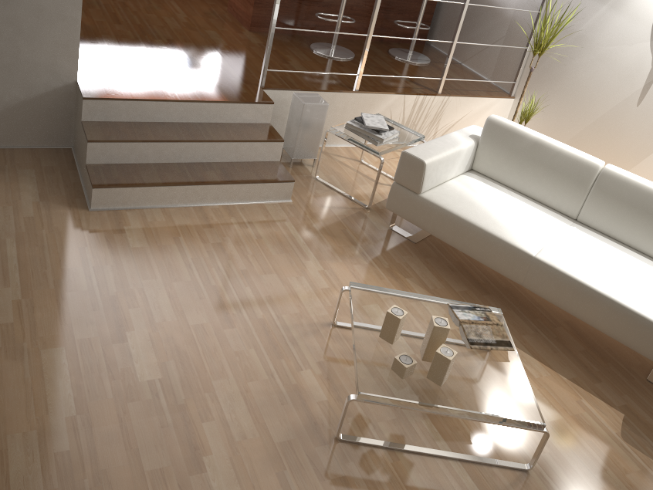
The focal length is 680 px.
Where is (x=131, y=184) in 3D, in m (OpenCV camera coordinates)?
(-1.07, -0.33, 3.67)

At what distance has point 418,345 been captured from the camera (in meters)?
2.92

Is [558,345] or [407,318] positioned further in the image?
[558,345]

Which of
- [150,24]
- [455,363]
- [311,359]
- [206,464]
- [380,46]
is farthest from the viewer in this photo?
[380,46]

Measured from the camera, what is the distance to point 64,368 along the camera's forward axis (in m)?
2.71

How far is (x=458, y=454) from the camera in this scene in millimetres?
2805

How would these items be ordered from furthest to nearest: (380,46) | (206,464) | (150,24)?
(380,46)
(150,24)
(206,464)

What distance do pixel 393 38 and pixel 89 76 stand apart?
10.5 ft

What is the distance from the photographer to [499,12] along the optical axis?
5.64 metres

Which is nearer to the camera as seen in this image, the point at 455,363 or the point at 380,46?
the point at 455,363

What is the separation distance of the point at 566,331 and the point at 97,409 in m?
2.40

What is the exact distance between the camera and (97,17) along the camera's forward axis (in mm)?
5041

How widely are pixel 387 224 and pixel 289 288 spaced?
1012 mm

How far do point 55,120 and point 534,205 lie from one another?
2.91 metres

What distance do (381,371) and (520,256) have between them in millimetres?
1211

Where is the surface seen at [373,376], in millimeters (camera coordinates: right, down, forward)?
(178, 498, 2703)

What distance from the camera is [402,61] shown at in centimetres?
579

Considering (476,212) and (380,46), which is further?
(380,46)

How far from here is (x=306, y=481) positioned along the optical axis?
255 centimetres

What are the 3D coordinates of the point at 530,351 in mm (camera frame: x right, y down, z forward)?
(1008, 517, 3486)

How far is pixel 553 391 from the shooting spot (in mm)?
3271

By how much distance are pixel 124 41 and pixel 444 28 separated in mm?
3094

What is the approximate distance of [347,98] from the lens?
4.87 m
